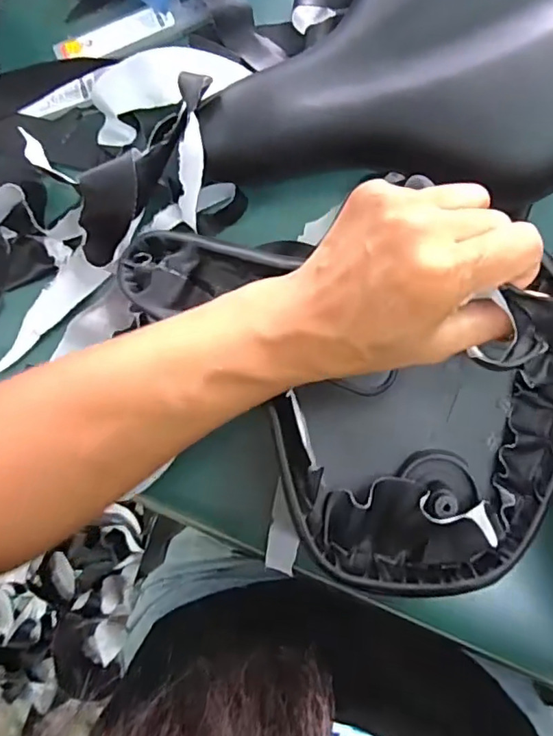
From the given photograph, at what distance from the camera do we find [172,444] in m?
0.256

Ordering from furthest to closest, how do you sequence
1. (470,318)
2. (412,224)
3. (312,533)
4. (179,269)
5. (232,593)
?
(232,593), (179,269), (312,533), (470,318), (412,224)

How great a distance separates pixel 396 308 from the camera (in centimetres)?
20.4

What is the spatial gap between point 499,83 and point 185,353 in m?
0.208

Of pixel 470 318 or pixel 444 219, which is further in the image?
pixel 470 318

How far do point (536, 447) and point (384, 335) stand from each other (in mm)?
121

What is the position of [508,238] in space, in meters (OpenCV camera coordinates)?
(0.087, -0.048, 0.190)

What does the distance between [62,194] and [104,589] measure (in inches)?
21.88

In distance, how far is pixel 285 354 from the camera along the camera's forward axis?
230 millimetres

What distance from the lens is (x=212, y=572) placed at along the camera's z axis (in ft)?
1.562

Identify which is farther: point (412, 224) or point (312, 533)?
point (312, 533)

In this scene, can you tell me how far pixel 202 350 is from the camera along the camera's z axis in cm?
23.8

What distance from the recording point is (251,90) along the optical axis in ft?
0.909

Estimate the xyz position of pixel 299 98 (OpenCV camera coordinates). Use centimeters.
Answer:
(1.2, -14.5, 27.2)

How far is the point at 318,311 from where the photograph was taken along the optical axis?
22.1 cm

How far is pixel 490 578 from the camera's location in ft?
0.858

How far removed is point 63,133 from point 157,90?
0.070 meters

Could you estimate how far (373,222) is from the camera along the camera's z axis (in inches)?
8.28

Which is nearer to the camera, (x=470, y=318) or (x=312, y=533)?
(x=470, y=318)

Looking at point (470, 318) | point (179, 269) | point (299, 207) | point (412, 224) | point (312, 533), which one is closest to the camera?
point (412, 224)

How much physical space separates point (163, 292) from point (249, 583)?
246 mm

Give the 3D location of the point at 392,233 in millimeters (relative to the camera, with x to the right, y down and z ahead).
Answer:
(45, -53, 201)

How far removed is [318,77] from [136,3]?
0.164 m
